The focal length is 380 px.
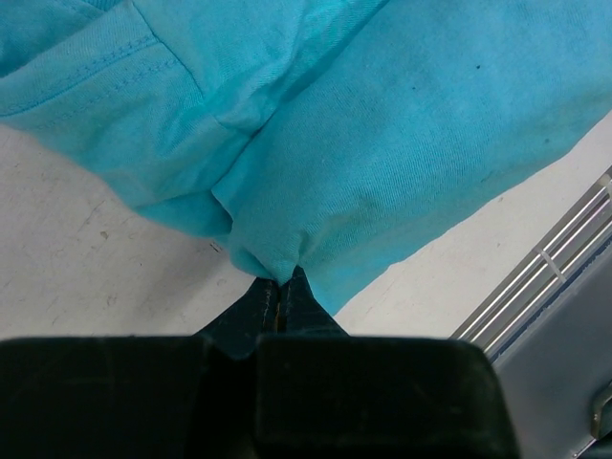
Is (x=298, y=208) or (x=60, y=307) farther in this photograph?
(x=60, y=307)

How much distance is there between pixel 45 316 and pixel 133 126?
9.6cm

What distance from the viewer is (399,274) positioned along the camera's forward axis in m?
0.227

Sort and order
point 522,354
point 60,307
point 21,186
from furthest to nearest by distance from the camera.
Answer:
point 522,354, point 60,307, point 21,186

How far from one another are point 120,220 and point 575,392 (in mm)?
557

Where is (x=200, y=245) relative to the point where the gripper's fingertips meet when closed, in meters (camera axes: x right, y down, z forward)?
(-0.038, -0.011, 0.016)

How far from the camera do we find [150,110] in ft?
0.355

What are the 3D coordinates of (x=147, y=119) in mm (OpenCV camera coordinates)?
(-44, -33, 109)

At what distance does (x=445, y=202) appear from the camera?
0.409ft

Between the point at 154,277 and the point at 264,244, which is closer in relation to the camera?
the point at 264,244

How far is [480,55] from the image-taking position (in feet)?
0.359

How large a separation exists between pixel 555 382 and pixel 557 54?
43.4 centimetres

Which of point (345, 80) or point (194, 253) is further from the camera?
point (194, 253)

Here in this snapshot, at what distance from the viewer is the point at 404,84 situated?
0.111 meters

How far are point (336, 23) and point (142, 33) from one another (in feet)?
0.198

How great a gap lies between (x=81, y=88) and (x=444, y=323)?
0.859 ft

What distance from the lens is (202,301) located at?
18.0cm

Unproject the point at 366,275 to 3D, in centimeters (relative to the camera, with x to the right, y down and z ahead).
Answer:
(3.0, 1.9, 16.7)

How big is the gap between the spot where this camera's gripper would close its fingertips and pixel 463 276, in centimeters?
15.9

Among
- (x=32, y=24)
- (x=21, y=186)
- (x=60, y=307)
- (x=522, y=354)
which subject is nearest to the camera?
(x=32, y=24)

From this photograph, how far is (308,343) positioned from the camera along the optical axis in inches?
1.34

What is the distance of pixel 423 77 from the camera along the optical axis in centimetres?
11.0

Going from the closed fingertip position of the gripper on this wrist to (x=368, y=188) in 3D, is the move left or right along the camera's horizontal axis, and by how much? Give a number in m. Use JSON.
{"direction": "right", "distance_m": 0.026}

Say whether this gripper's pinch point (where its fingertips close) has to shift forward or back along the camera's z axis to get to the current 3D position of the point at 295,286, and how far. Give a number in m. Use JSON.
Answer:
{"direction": "back", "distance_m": 0.031}

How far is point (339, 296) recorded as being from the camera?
168 millimetres

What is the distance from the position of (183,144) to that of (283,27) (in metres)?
0.046

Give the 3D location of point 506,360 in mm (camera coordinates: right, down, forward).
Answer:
(191, 116, 341)
